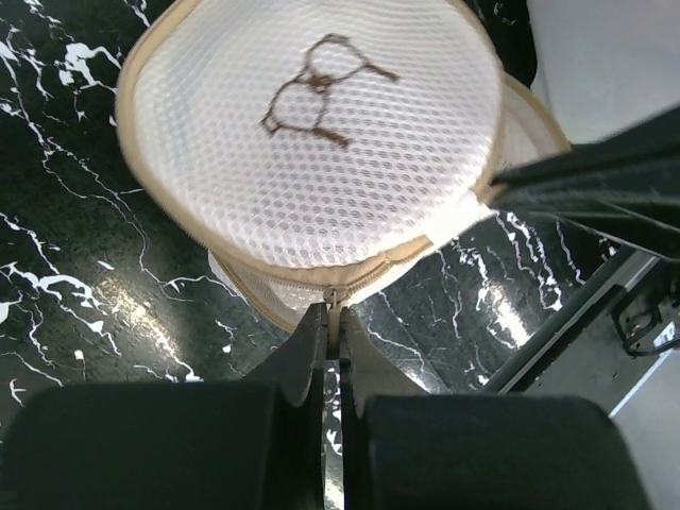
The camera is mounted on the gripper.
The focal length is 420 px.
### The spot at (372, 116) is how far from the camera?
158mm

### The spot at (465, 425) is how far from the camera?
32mm

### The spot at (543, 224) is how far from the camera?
377mm

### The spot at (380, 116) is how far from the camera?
158mm

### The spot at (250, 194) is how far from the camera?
137mm

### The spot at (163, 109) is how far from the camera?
139mm

